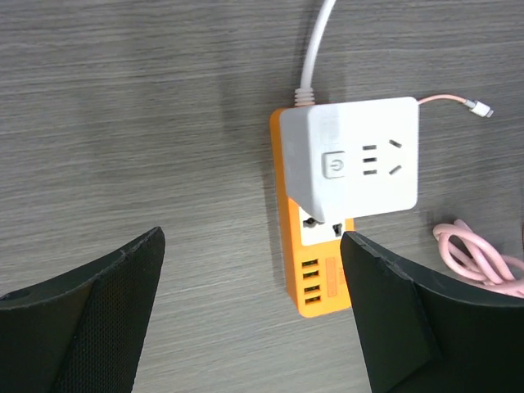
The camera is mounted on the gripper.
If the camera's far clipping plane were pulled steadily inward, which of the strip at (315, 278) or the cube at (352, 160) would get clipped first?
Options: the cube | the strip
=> the strip
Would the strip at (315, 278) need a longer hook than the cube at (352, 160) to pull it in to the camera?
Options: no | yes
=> yes
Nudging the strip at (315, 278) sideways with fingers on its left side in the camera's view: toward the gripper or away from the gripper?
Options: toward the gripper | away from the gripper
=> away from the gripper
